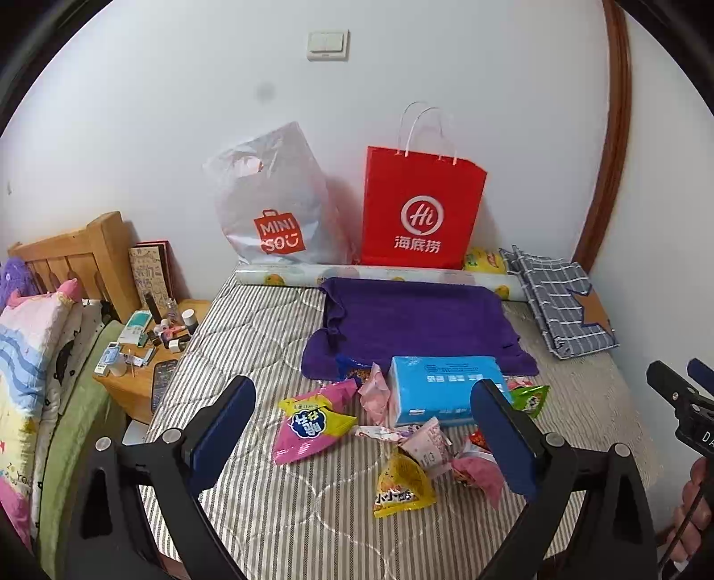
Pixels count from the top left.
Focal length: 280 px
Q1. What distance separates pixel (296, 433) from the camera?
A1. About 269 mm

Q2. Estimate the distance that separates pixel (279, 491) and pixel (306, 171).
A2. About 483 mm

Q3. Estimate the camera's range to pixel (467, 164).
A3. About 475 mm

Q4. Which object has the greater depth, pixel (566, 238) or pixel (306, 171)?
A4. Pixel (566, 238)

